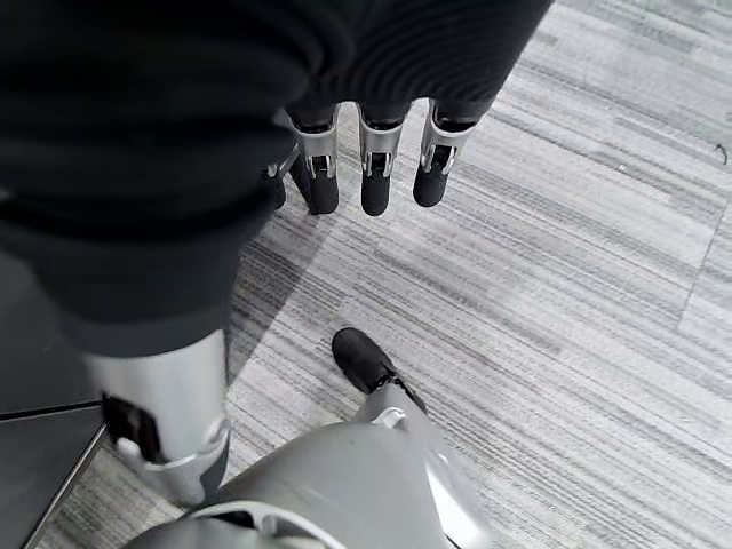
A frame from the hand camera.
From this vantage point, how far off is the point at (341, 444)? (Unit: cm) 13.9cm
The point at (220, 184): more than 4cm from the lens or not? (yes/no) yes
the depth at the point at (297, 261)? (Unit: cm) 60.2cm
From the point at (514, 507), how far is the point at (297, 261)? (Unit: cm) 47.9cm
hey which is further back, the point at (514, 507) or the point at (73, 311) the point at (514, 507)
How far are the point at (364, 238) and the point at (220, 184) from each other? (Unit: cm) 54.4cm
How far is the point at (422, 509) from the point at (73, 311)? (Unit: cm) 13.0cm
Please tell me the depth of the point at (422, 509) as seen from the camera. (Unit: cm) 13.5cm
